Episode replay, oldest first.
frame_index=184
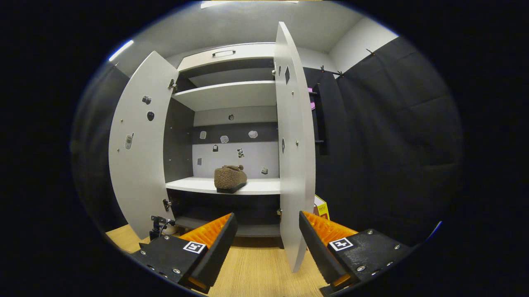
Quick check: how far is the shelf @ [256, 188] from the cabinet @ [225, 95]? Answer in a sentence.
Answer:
I'd say 0.484 m.
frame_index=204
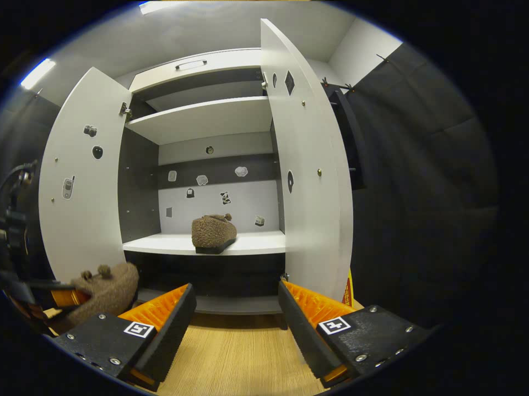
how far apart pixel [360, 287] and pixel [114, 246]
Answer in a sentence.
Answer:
It's about 1.162 m.
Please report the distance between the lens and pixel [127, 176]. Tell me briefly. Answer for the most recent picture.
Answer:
About 0.444 m.
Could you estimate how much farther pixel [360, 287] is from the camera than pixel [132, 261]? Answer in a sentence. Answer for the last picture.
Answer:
Depth difference is 0.369 m.
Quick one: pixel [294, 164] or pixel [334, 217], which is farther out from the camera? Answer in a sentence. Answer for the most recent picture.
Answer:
It would be pixel [294, 164].
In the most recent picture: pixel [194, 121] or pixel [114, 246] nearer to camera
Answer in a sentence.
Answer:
Pixel [114, 246] is closer to the camera.
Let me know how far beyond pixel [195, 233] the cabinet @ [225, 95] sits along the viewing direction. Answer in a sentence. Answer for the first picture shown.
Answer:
It's 0.459 m farther away.
